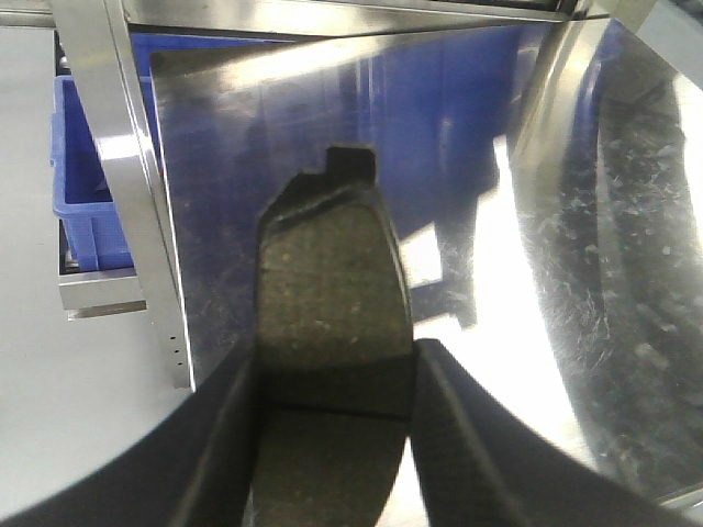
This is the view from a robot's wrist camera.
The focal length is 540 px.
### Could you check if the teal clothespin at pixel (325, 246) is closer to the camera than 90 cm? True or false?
I can't spot any teal clothespin.

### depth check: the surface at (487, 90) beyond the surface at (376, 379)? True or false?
true

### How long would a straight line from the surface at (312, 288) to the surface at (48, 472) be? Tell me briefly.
I get 121.2 cm.

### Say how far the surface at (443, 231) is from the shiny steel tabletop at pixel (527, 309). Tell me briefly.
Somewhere around 9.3 cm.

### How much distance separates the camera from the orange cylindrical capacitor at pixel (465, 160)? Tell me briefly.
I can't find the orange cylindrical capacitor in this picture.

